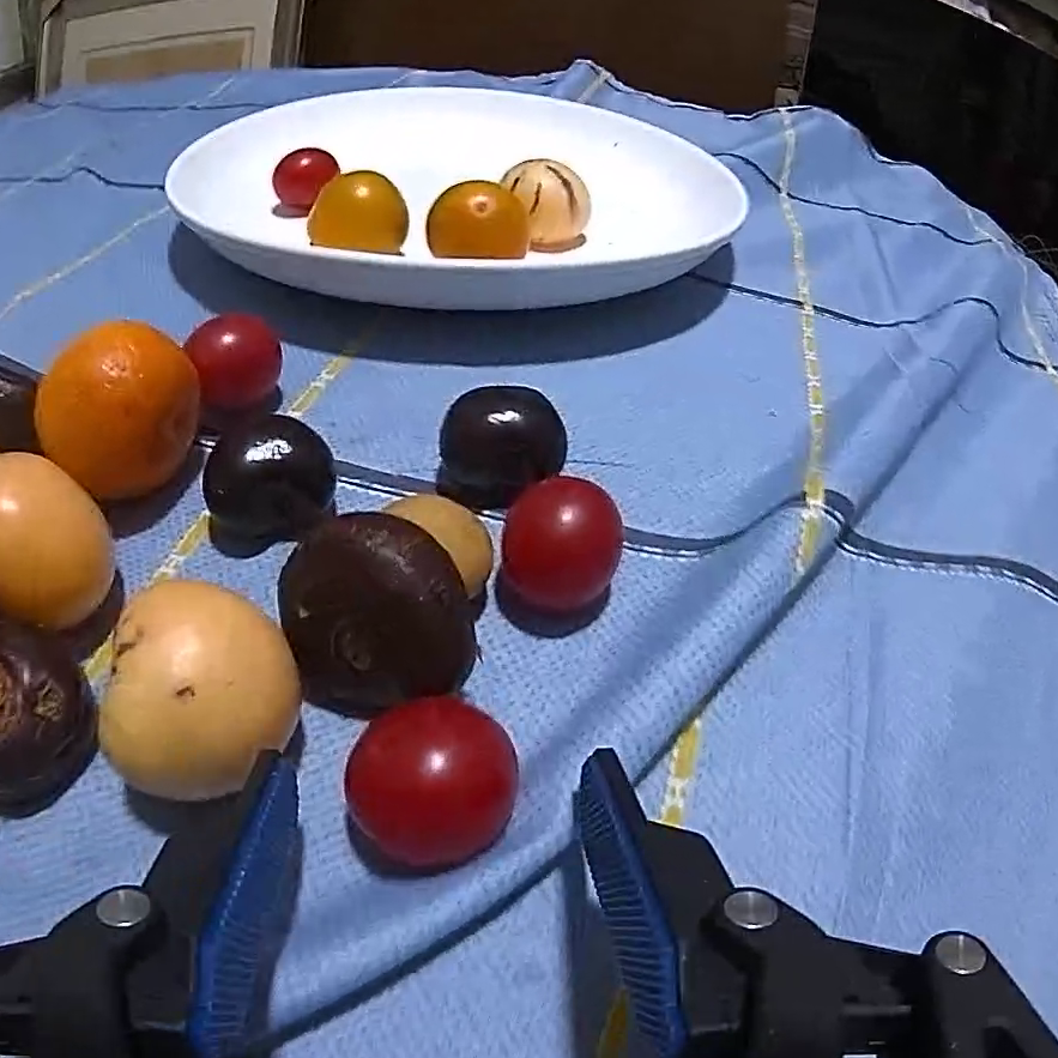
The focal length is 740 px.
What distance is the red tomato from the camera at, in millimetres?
119
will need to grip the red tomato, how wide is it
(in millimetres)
31
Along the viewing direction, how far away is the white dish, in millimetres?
222
